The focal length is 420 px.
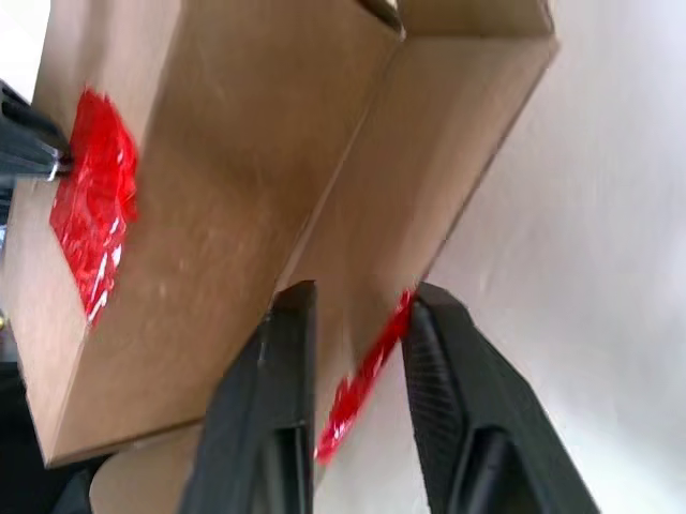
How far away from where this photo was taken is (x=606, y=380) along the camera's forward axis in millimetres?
95

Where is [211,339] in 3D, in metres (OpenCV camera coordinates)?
(-0.036, 0.025, 0.121)

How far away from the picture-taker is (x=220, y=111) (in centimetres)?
8.8

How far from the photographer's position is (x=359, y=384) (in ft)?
0.292

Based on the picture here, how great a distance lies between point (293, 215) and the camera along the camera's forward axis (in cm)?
11.7

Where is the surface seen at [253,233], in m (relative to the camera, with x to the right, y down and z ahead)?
(-0.022, -0.005, 0.112)

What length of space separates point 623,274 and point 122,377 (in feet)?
0.411

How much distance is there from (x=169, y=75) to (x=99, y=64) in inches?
1.31

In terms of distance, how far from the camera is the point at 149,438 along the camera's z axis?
0.130 m

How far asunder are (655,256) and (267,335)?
8.5cm

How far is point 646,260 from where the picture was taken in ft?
0.304

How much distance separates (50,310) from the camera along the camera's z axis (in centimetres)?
11.3

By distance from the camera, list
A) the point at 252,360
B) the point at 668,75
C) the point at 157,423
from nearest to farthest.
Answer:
the point at 252,360 → the point at 668,75 → the point at 157,423

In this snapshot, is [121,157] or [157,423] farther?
[157,423]

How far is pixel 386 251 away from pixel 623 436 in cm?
6.7

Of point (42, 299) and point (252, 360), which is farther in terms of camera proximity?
point (42, 299)

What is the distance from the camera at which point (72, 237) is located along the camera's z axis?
0.351 ft

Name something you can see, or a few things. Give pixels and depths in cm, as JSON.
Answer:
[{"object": "torn red strip", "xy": [360, 390], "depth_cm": 8.8}]
